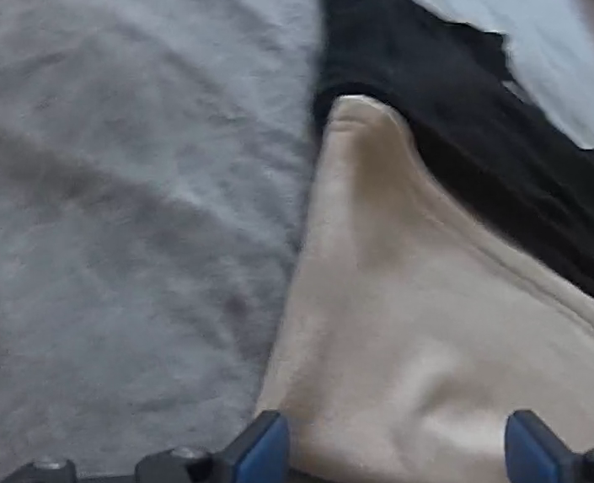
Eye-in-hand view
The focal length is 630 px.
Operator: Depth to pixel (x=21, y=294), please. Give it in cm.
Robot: 14.7 cm
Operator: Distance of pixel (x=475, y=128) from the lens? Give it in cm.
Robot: 32.0 cm
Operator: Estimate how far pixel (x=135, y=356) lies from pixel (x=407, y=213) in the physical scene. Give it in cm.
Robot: 13.3 cm
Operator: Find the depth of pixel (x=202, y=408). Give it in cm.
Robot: 16.5 cm
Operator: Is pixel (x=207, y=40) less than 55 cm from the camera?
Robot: yes
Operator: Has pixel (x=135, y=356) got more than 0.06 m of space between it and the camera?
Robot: yes
